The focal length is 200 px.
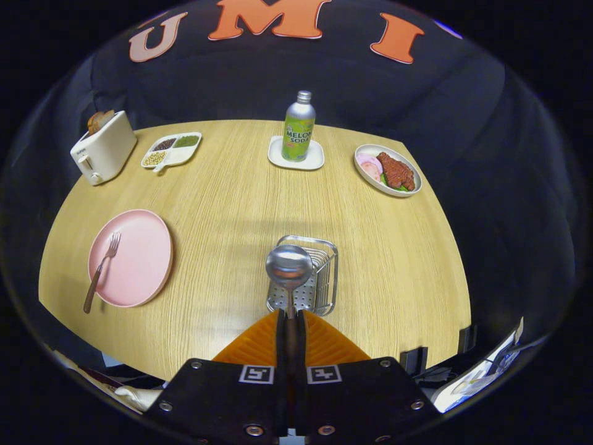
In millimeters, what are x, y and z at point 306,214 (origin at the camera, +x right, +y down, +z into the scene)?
(19, -16, 368)

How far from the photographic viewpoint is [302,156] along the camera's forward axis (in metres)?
0.436

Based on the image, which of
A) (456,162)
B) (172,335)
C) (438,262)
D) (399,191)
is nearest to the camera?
(172,335)

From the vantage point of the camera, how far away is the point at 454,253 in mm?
366

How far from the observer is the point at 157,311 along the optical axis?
0.227 meters

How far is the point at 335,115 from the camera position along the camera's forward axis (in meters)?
0.634

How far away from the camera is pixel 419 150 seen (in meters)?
0.721

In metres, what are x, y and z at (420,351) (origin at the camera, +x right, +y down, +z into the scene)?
(0.210, 0.242, 0.218)

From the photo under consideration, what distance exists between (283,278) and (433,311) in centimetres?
32.1

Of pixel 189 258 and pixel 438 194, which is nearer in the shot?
pixel 189 258

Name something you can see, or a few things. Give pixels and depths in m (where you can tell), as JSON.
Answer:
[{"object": "soda bottle", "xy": [298, 127], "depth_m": 0.357}, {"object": "divided snack tray", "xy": [170, 150], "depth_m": 0.421}, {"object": "fork", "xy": [91, 293]}, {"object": "wire cutlery holder", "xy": [324, 272]}, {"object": "pink plate", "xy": [139, 260], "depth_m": 0.266}, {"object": "toaster", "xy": [105, 154]}]

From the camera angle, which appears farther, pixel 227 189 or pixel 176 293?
pixel 227 189

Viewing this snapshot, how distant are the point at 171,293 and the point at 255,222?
198mm

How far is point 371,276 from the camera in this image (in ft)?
1.017

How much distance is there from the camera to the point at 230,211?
13.97 inches

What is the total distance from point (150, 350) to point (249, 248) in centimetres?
26.4

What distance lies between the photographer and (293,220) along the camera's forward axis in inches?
14.06

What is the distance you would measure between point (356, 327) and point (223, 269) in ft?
0.748
